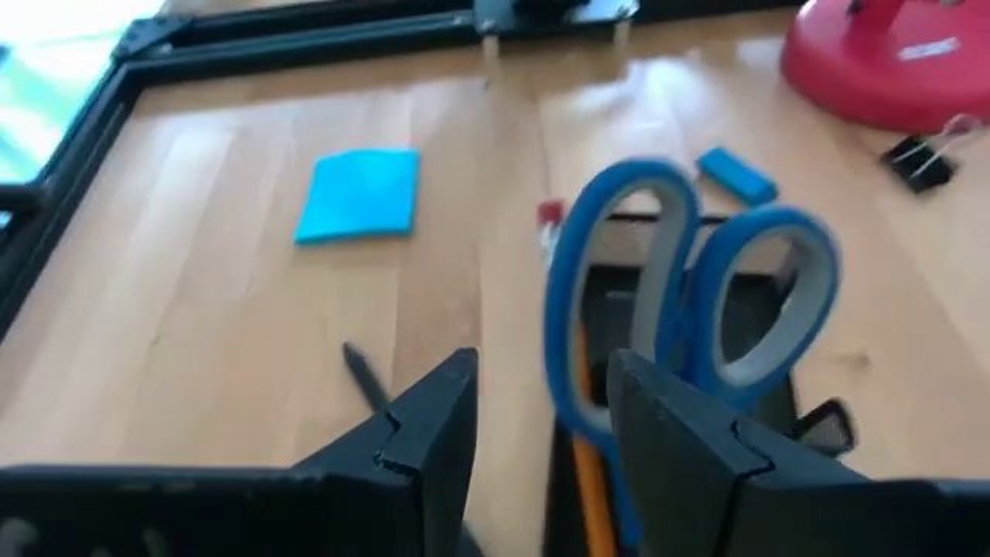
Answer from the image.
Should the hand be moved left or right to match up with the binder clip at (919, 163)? right
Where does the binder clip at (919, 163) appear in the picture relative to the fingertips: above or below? above
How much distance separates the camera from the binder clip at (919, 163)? 0.290 meters
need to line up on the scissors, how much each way 0.039 meters right; 0.002 meters up
